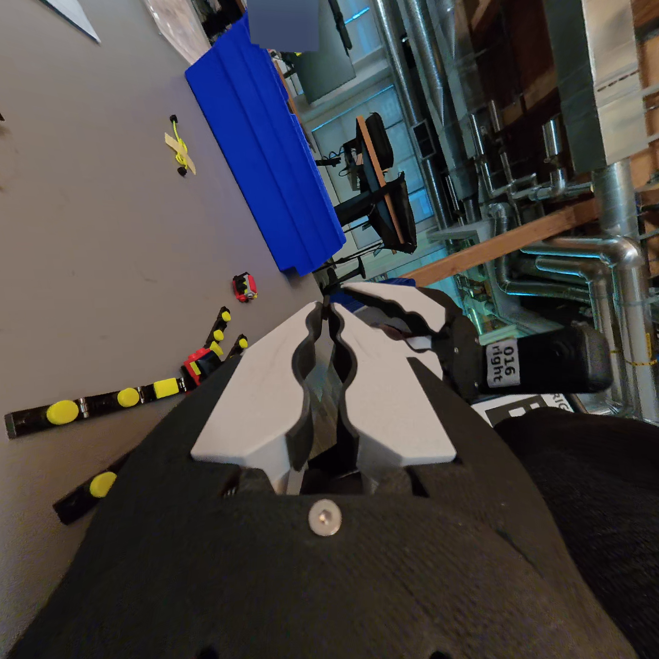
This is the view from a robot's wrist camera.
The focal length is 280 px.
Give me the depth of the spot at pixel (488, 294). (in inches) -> 176 inches
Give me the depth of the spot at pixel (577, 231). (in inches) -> 107 inches
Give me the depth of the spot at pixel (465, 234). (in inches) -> 166 inches
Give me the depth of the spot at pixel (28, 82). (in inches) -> 5 inches
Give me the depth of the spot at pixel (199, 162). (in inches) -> 11 inches
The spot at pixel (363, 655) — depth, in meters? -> 0.04 meters
